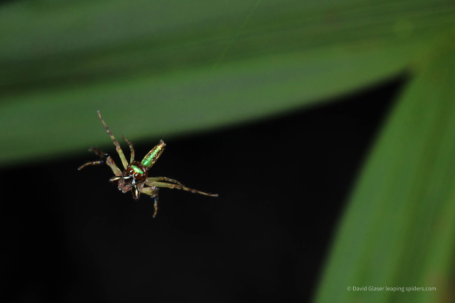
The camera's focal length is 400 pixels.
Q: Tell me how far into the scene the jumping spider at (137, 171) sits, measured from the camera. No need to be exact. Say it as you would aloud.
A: four centimetres
